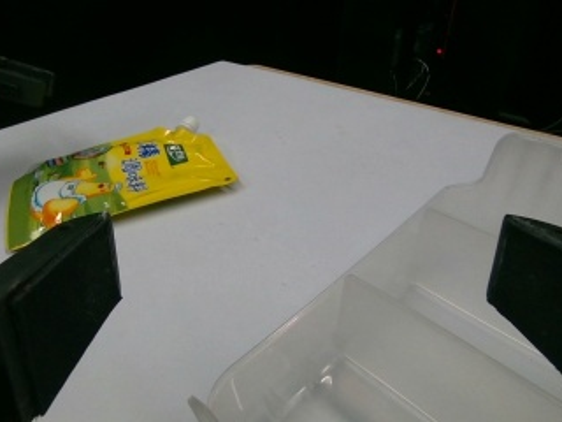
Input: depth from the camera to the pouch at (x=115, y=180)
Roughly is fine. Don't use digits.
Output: thirty-six centimetres
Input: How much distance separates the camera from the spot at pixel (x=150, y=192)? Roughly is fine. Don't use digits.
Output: thirty-four centimetres
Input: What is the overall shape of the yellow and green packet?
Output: Roughly rectangular and flat
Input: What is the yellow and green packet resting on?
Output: The white tabletop
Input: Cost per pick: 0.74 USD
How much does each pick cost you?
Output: Each pick costs 0.74 USD.
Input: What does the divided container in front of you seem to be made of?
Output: Clear plastic
